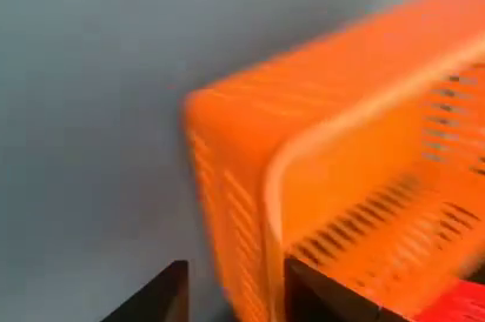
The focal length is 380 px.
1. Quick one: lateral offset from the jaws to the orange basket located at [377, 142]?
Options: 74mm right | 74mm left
74mm right
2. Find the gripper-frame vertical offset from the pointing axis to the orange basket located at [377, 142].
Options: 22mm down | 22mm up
22mm up
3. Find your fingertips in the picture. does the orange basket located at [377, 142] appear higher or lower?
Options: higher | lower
higher
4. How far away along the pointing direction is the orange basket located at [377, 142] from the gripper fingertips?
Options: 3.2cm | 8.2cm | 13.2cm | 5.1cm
8.2cm
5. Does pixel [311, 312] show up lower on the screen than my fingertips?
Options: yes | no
yes
